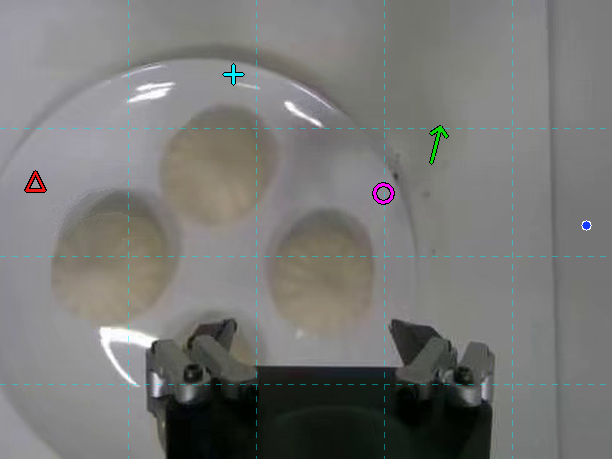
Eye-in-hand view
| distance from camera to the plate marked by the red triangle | 27.9 cm. |
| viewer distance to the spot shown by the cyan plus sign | 29.5 cm. |
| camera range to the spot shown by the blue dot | 36.5 cm. |
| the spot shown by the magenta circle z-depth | 32.4 cm. |
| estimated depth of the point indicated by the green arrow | 34.6 cm. |
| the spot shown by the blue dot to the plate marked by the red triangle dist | 44.7 cm. |
